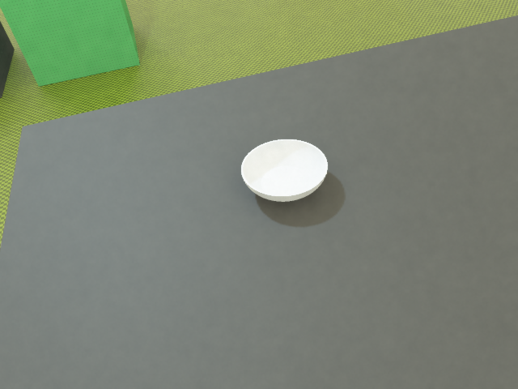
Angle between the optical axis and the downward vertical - 46°
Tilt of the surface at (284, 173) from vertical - 90°
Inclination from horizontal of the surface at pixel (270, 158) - 44°
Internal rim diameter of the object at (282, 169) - 8.6 centimeters
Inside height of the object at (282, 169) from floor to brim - 2.2 centimeters
